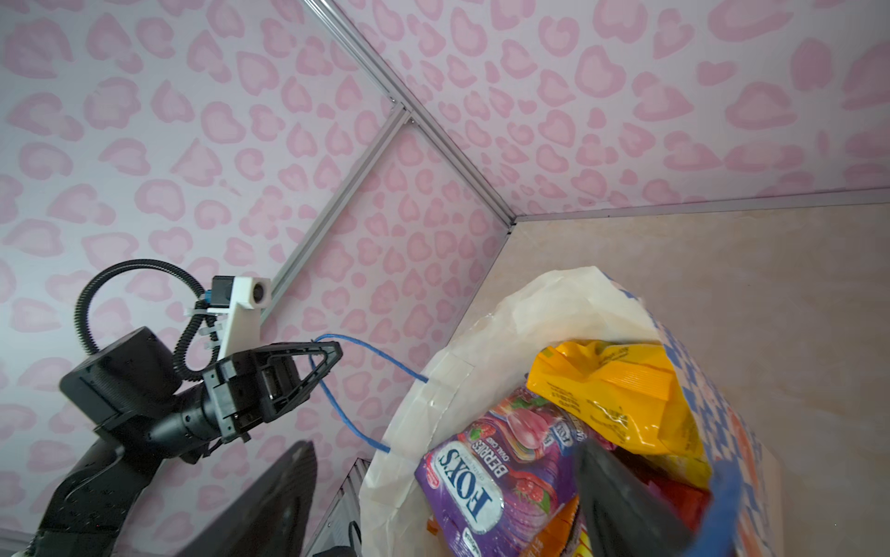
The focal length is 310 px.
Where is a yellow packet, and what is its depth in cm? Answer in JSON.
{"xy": [613, 384], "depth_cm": 23.5}
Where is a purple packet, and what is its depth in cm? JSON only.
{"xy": [496, 480], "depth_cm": 24.7}
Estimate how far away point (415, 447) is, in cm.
31.4
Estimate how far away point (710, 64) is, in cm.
36.3
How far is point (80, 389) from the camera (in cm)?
26.7
